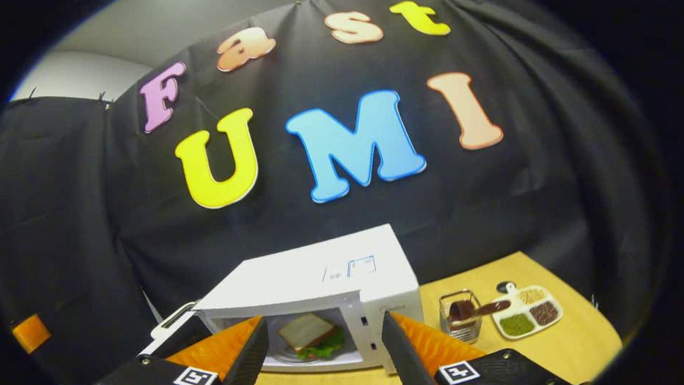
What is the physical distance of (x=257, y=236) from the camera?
2.104 feet

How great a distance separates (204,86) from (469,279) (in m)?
1.110

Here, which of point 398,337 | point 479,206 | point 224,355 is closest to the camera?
point 224,355

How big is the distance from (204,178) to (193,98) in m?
0.357

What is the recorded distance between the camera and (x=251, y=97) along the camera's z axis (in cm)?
63.7

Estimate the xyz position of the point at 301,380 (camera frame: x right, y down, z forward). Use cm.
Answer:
(-7.5, 45.1, 33.2)

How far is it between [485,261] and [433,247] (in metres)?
0.199

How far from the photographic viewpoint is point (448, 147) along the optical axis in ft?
2.018

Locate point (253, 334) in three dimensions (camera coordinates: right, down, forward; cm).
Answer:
(-5.0, 9.2, 10.3)

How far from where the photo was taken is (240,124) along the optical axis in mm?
636

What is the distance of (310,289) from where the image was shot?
320mm

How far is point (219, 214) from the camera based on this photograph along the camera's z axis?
0.643 meters

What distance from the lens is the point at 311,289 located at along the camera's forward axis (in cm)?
31.8

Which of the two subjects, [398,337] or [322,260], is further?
[322,260]

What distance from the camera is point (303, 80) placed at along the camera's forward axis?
2.076 ft

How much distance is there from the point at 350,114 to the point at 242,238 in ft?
1.723

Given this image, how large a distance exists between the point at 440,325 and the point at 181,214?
2.774 ft

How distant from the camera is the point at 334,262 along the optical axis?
1.323 ft

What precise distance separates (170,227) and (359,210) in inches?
25.63

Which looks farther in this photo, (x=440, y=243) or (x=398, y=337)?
(x=440, y=243)

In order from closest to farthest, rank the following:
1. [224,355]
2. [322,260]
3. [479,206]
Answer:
[224,355] → [322,260] → [479,206]

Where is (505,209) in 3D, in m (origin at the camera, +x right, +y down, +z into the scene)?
(0.509, 0.040, 0.587)

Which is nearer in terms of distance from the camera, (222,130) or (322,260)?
(322,260)
